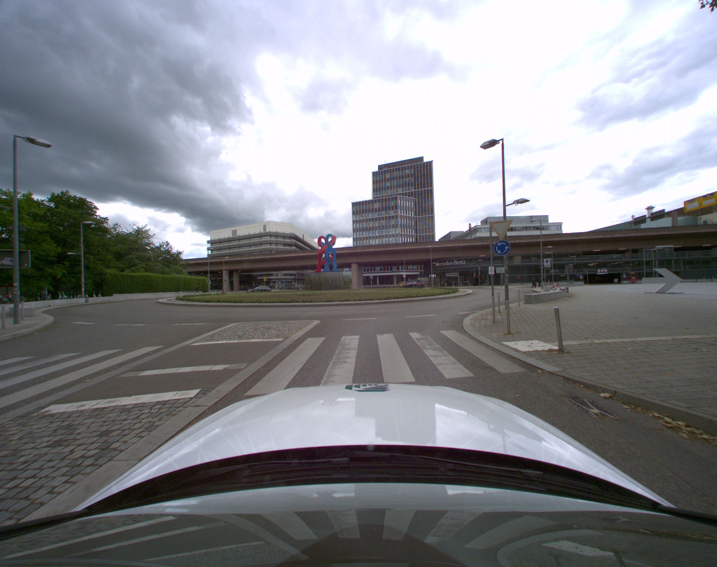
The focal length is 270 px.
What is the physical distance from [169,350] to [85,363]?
1.41 meters

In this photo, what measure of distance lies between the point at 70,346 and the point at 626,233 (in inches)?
3351

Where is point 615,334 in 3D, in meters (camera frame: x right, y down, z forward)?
(6.21, 1.28, 6.60)

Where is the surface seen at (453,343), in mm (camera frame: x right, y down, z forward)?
(2209, 1490, 6598)

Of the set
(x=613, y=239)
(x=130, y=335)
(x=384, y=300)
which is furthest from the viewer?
(x=613, y=239)

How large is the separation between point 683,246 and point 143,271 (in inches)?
4601

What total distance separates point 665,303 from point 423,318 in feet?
38.1

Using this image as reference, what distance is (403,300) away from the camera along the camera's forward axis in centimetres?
2010

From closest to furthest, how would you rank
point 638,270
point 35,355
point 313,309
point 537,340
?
point 537,340
point 35,355
point 313,309
point 638,270

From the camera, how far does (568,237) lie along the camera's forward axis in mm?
61934

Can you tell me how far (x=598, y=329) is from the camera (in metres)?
7.44

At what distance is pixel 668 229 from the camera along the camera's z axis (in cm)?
5750

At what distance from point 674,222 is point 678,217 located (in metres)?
1.49

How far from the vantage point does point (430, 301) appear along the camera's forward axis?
1993cm

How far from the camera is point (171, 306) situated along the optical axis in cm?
2019

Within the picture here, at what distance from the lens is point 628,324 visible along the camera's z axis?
789 centimetres

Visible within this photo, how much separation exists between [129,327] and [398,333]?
1124 centimetres

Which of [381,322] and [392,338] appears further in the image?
[381,322]

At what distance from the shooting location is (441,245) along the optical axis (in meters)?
69.2

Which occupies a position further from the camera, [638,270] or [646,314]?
[638,270]

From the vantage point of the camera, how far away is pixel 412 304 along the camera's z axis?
1786 centimetres

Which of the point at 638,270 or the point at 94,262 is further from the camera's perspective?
the point at 638,270

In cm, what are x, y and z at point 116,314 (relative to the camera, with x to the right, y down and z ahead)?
(-1492, 194, 1623)
